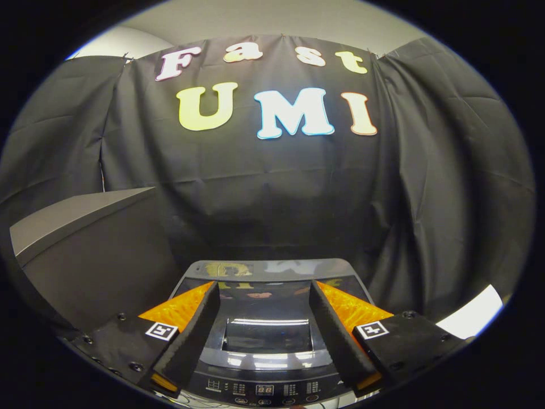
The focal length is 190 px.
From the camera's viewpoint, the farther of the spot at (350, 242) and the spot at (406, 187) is the spot at (350, 242).
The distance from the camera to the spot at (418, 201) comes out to 589 mm.
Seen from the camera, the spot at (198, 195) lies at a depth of 710 mm.
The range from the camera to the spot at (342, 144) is 665 mm.
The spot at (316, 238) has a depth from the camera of 729 mm.
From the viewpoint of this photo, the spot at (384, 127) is 633 mm away.
